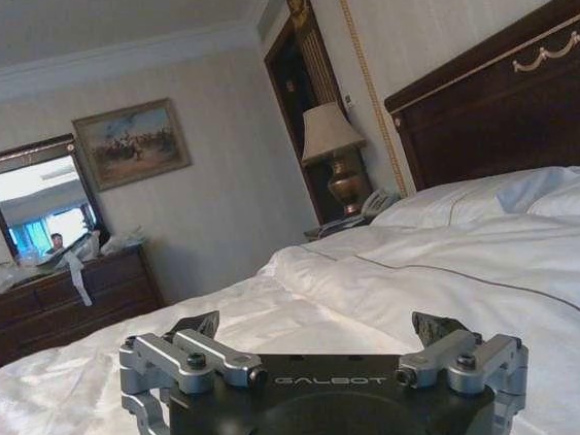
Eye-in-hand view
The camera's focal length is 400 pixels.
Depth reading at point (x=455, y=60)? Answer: 1.67 meters.
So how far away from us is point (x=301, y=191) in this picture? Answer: 3.95 meters.
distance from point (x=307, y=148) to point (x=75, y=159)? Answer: 2.01 meters.
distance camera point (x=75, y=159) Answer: 3.34 meters.
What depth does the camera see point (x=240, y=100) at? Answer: 3.81 meters.
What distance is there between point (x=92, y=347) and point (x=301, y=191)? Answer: 2.78 meters.
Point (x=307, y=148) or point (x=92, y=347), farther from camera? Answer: Point (x=307, y=148).
